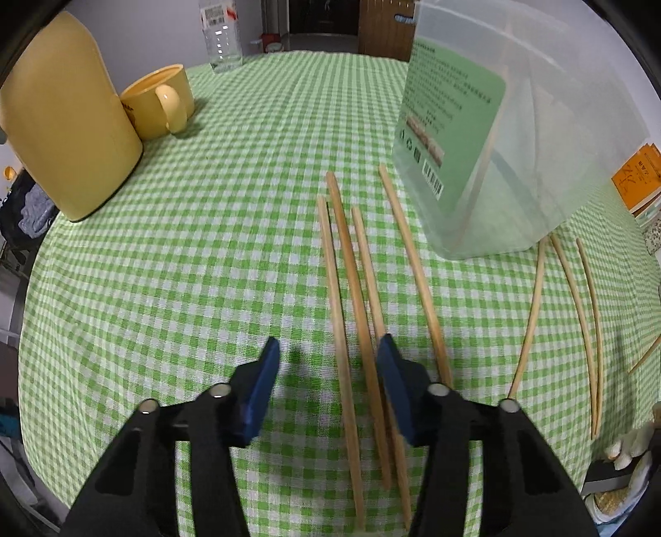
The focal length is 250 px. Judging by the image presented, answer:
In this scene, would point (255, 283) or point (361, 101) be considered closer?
point (255, 283)

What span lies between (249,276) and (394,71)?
0.45 meters

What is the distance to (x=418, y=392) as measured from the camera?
2.98 inches

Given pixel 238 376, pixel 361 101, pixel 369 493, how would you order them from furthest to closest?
pixel 361 101 > pixel 369 493 > pixel 238 376

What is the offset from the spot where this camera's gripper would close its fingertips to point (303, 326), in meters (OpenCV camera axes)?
(-0.015, -0.005, 0.027)

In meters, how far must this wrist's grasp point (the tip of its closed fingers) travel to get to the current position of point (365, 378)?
0.04

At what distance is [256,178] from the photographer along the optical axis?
0.677ft

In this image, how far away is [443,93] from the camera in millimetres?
109

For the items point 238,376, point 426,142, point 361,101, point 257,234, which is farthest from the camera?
point 361,101

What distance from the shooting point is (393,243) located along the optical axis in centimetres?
18.5

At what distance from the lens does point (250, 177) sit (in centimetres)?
20.7

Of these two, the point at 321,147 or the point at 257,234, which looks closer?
the point at 257,234

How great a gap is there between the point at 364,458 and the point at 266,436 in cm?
6.1

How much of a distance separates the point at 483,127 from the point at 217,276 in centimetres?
18.7

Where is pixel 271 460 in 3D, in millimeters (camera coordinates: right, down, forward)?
(-34, 110, 122)

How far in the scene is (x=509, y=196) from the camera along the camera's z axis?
0.11 meters

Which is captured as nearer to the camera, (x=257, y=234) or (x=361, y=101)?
(x=257, y=234)

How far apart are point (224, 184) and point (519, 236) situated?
10.07 inches

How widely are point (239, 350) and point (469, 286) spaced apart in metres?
0.17

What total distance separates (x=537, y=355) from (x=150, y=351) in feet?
0.99

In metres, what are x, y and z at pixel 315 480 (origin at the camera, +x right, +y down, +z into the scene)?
(-0.007, 0.122, 0.118)

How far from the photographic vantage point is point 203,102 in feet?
0.90

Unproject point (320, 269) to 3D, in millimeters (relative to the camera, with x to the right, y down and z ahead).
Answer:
(-5, -7, 175)

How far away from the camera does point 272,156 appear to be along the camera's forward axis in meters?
0.22

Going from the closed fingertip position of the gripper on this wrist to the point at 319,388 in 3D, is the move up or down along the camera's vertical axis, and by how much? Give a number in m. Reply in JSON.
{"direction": "down", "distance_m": 0.031}

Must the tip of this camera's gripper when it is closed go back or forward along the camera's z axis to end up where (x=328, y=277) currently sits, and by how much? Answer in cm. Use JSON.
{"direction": "forward", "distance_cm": 3.7}

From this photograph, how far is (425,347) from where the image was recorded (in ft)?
0.51
